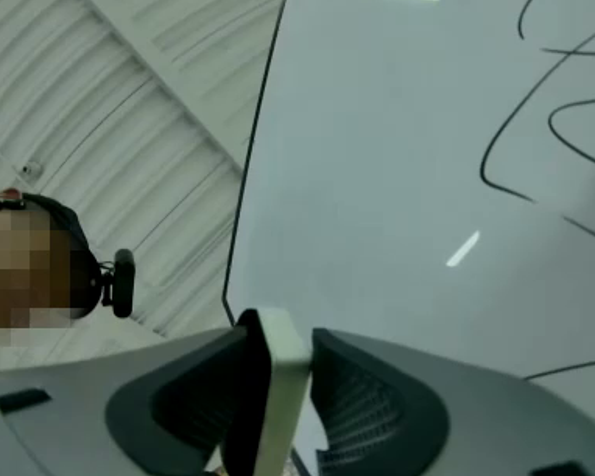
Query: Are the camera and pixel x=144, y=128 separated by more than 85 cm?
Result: yes
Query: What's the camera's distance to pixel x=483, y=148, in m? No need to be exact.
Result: 0.10 m or so.
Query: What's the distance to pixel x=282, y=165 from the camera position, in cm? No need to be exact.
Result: It's about 31 cm away.
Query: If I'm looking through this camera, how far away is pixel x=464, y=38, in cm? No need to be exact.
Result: 10 cm.
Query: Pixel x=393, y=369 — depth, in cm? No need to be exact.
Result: 7 cm or so.
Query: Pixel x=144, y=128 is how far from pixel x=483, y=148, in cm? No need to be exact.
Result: Straight line: 171 cm.
